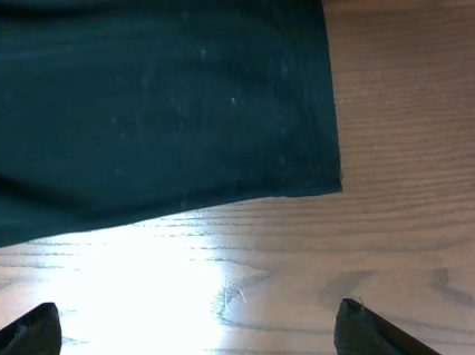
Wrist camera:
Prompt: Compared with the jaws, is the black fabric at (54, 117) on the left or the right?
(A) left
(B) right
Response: (A)

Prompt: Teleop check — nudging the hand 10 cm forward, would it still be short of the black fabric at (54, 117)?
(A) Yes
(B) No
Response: (A)

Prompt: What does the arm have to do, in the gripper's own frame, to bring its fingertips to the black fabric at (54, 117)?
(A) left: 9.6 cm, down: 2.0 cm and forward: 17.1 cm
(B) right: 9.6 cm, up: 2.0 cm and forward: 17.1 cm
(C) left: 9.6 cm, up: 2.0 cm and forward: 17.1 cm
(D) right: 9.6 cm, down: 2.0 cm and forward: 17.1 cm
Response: (C)

